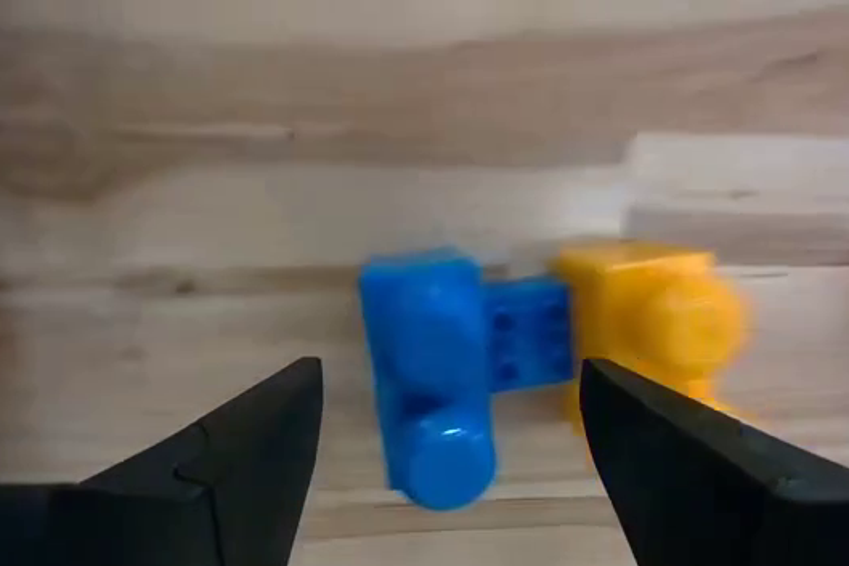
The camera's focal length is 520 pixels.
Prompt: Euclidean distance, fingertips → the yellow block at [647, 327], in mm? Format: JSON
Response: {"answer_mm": 54}

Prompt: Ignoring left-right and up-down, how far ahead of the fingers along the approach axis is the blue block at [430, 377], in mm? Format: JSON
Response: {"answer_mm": 17}

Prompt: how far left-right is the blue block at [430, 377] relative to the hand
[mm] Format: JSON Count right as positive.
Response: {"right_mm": -5}

